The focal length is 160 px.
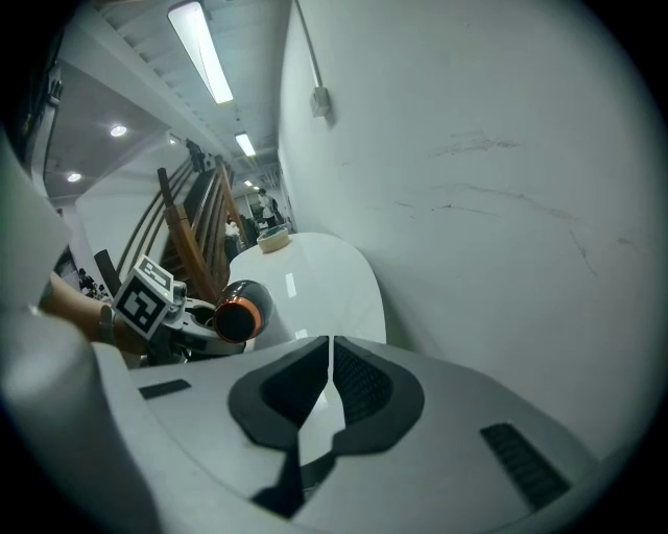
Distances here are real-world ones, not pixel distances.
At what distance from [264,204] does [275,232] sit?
3.54 m

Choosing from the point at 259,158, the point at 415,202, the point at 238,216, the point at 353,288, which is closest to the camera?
the point at 415,202

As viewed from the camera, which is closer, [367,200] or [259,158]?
[367,200]

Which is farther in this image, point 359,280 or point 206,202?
point 206,202

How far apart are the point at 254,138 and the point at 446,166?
3.72 meters

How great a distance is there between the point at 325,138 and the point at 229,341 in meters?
0.75

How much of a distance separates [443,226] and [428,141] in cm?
14.6

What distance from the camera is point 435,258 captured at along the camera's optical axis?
10.57 inches

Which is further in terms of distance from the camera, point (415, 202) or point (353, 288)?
point (353, 288)

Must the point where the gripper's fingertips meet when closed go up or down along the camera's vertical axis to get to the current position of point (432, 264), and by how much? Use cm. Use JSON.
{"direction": "up", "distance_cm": 4.9}

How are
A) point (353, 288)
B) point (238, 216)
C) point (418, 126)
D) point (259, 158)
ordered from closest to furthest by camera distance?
point (418, 126)
point (353, 288)
point (238, 216)
point (259, 158)

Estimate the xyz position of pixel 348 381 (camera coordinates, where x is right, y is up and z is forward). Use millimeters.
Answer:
(8, -72, 81)

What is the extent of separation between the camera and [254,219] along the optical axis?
3854 mm

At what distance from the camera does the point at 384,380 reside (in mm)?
59

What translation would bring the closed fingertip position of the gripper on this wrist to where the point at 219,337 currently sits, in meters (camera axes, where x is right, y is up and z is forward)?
(-0.152, -0.051, 0.070)

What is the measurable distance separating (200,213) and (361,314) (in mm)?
2237

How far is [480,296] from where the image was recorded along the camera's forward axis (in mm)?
191

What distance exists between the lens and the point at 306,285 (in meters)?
0.45

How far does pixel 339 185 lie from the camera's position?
1.945 feet

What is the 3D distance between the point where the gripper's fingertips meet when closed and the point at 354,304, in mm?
239

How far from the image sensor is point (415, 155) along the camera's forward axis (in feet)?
0.77

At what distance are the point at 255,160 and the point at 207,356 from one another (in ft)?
14.60

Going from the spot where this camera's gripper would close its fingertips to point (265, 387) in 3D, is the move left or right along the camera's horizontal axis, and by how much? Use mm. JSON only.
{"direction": "left", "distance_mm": 22}

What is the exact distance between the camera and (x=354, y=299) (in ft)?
1.14

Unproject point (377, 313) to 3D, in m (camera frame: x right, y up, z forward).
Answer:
(0.083, -0.101, 0.295)

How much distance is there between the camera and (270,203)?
385.0cm

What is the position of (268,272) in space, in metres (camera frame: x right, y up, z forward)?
(-0.260, -0.041, 0.592)
